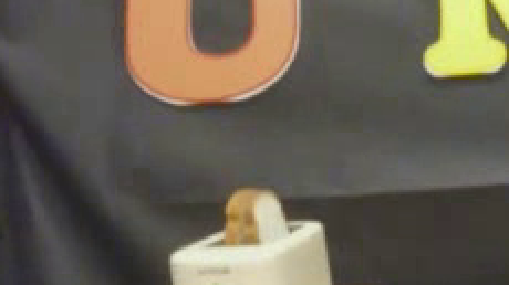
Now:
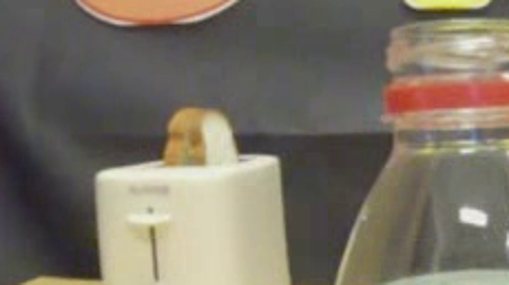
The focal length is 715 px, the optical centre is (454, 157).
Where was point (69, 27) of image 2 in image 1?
[134, 108]
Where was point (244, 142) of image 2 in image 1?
[293, 209]
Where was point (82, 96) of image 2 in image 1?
[152, 169]
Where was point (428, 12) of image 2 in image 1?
[448, 79]
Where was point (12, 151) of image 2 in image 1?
[95, 221]
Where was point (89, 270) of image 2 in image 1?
out of view
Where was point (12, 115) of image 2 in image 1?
[91, 186]
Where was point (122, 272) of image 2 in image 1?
out of view
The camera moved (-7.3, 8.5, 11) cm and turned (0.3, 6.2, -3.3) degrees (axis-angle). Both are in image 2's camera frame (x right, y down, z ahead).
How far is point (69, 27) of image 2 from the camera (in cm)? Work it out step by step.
In image 1: (134, 108)
Lens distortion: too large to triangulate
Depth ≈ 84.3 cm
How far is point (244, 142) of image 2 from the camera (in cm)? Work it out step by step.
In image 1: (293, 209)
Lens distortion: too large to triangulate
Depth ≈ 85.9 cm
